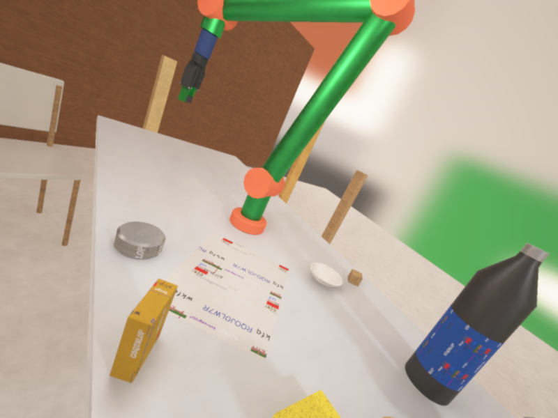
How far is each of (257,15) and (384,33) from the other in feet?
1.123

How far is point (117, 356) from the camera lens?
0.988 ft

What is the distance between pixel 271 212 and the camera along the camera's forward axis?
1024 mm

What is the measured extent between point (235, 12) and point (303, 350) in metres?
0.841

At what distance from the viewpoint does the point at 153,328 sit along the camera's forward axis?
0.299 m

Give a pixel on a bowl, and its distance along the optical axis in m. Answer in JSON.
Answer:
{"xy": [326, 275], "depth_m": 0.742}

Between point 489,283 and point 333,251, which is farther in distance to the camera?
point 333,251

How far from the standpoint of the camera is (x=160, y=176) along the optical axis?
896 millimetres

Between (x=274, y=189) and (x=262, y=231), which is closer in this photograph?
(x=274, y=189)

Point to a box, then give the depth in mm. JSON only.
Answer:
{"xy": [142, 330], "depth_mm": 289}

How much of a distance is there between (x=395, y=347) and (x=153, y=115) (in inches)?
107.94

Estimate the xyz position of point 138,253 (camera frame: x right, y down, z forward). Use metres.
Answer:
(-0.251, 0.080, 0.493)

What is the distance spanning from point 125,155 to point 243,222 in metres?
0.502

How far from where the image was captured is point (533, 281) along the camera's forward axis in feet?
1.387

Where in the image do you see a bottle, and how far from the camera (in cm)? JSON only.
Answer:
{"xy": [476, 325], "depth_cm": 44.6}

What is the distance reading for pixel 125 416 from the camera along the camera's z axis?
0.284 metres

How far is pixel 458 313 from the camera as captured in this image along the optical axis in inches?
18.52

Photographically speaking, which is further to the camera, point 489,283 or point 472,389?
point 472,389

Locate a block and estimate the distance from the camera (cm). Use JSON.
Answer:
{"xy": [355, 277], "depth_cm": 76.3}

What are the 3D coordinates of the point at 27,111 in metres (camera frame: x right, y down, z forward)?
(-1.355, -0.528, 1.488)

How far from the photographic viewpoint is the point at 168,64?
97.11 inches
